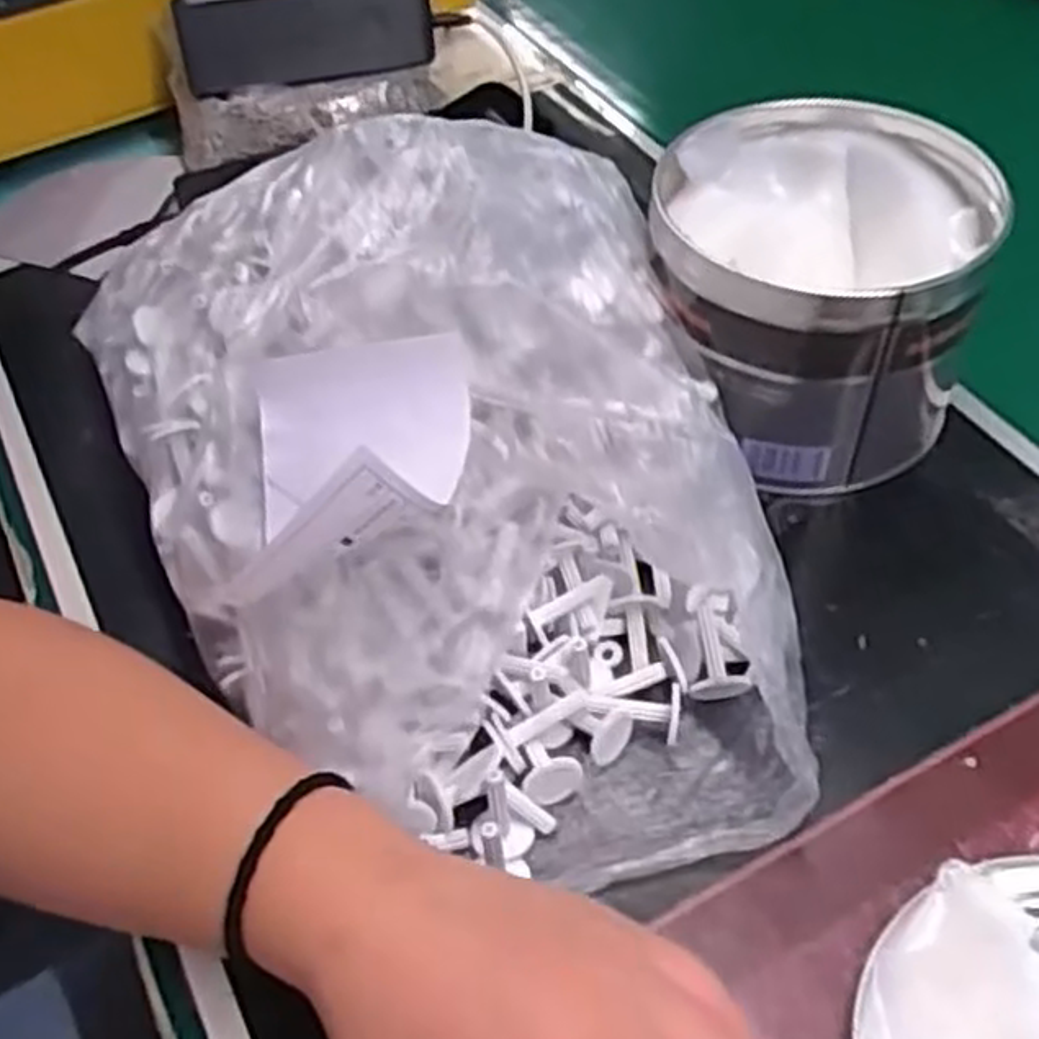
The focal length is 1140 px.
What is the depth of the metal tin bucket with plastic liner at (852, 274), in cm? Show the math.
Edge pixels: (824, 100), (824, 499)
Actual size ≈ 16.3 cm
Apparent size = 499 - 100 = 399 px
Distance = focal length * actual size / apparent size = 1140 * 16.3 / 399 = 46.6 cm
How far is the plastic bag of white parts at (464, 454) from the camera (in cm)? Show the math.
Edge pixels: (308, 142), (625, 882)
Actual size ≈ 28.3 cm
Apparent size = sqrt((625 - 308)^2 + (882 - 142)^2) = 805 px
Distance = focal length * actual size / apparent size = 1140 * 28.3 / 805 = 40.1 cm
